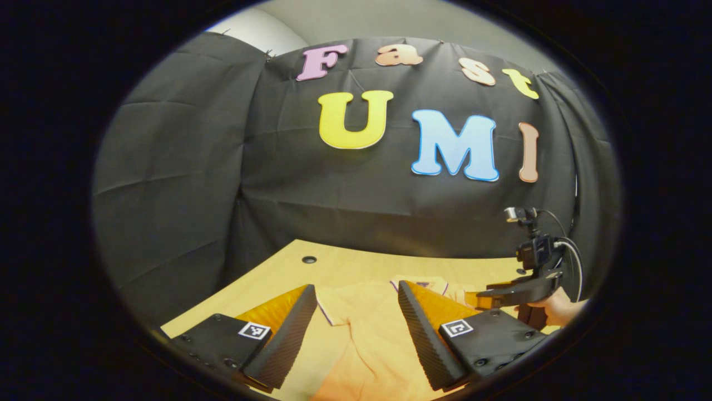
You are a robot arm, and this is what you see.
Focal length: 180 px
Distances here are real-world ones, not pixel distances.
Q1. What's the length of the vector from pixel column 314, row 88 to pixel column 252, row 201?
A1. 0.791 m

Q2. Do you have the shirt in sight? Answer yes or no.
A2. yes

